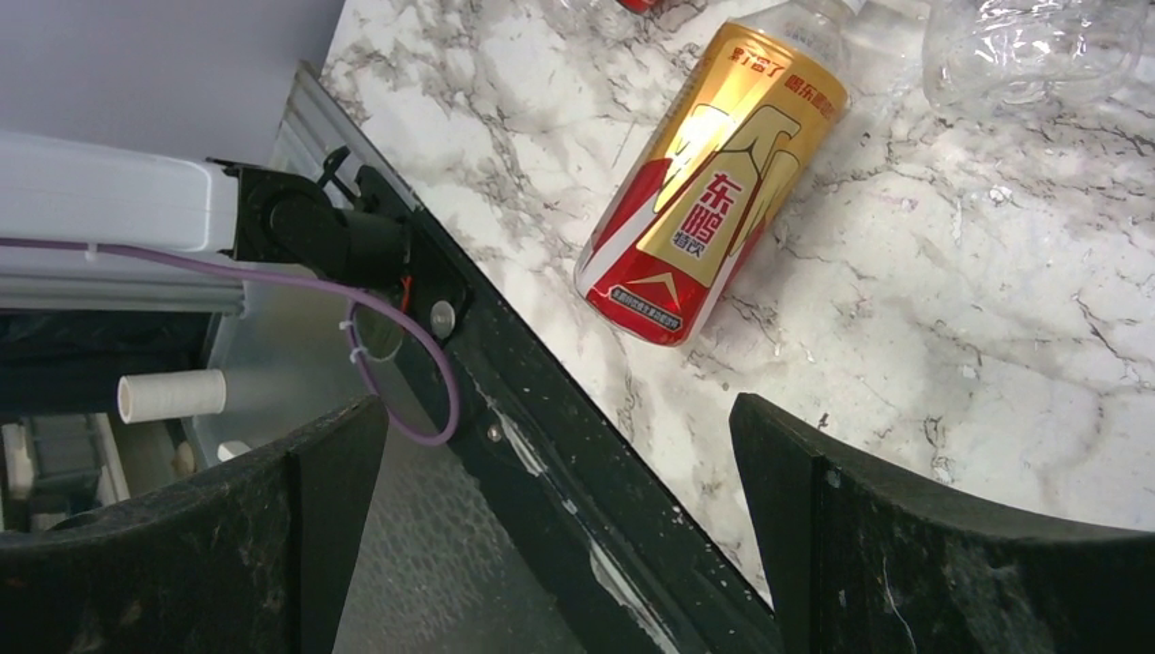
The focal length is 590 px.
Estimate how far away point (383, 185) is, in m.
0.53
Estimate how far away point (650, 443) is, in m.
0.35
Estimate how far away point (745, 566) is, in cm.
31.0
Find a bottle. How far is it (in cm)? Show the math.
Position in the image: (759, 102)
Edges: (665, 116), (788, 192)
Size in the image = √((788 - 665)² + (192 - 116)²) = 145 px
Physical size ≈ 6.5 cm
Depth = focal length × physical size / size in the image = 590 × 6.5 / 145 = 26.4 cm
